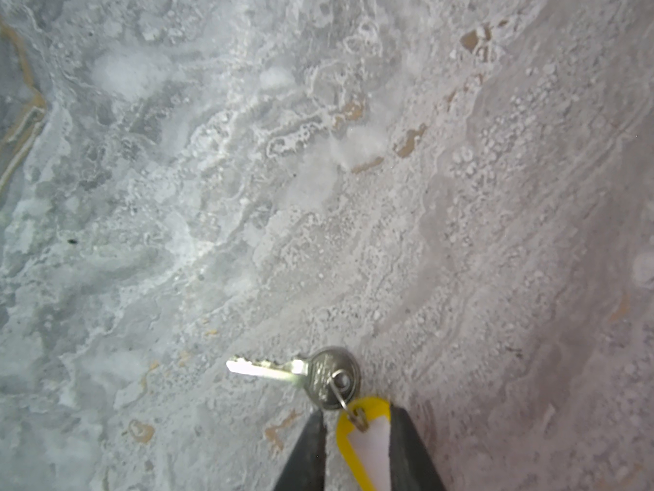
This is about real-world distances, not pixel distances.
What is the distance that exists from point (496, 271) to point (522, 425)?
0.048 m

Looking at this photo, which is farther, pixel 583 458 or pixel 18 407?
pixel 18 407

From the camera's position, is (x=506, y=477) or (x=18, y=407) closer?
(x=506, y=477)

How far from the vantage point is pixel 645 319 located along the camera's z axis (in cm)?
9.3

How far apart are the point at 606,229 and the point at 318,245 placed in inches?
3.51

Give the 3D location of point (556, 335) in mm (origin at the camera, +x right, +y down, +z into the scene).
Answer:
(72, 26, 97)

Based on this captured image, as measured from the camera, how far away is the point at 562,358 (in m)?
0.097

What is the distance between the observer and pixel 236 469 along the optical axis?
11.5 centimetres

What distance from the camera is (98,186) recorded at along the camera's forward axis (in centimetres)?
11.4

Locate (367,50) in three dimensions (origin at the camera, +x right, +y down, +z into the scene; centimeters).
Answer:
(1.3, -5.6, 9.9)

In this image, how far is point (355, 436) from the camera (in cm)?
10.7

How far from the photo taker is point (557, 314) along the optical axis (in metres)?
0.097

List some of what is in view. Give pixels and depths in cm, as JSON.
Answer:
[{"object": "table", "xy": [190, 159], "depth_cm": 10.9}, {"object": "keys", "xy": [332, 378], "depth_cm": 10.7}]

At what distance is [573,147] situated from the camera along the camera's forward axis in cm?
9.3

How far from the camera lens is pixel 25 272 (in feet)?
0.392

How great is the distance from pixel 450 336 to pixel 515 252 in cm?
3.2

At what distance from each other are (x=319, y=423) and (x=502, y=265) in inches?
2.71
